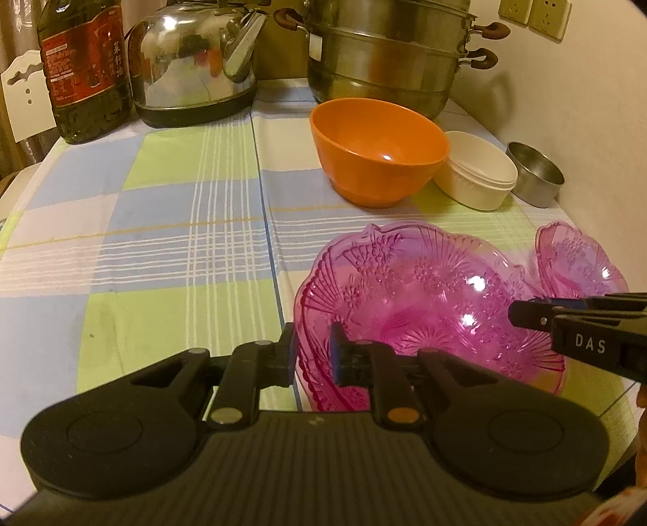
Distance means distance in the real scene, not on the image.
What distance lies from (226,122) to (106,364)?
38.8cm

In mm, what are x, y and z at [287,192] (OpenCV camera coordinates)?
(-30, -70, 330)

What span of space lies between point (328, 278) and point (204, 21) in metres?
0.413

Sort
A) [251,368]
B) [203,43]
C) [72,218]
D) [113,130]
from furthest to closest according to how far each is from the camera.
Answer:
[113,130]
[203,43]
[72,218]
[251,368]

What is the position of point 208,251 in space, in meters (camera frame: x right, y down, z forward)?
(-0.101, -0.004, 0.272)

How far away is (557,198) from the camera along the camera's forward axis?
39.3 centimetres

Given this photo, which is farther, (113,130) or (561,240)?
(113,130)

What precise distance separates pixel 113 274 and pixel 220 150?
0.223m

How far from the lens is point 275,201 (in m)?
0.320

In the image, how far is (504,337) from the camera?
0.188 metres

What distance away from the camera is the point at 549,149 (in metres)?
0.388

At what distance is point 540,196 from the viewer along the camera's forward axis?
1.142 ft

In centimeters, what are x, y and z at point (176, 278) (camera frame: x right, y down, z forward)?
(-12.3, 2.0, 24.9)

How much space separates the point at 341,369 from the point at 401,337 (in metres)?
0.127

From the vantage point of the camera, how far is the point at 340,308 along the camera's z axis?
0.196 metres

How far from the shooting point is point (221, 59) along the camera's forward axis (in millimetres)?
365

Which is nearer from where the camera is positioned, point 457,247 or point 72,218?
point 457,247

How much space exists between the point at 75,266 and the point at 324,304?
25.9 cm

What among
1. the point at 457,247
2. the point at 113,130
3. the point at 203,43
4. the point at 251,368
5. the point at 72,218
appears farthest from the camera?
the point at 113,130

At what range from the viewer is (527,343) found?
17.1cm

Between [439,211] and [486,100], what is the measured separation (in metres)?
0.403

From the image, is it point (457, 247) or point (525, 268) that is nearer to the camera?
point (457, 247)

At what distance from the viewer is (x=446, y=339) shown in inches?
8.16
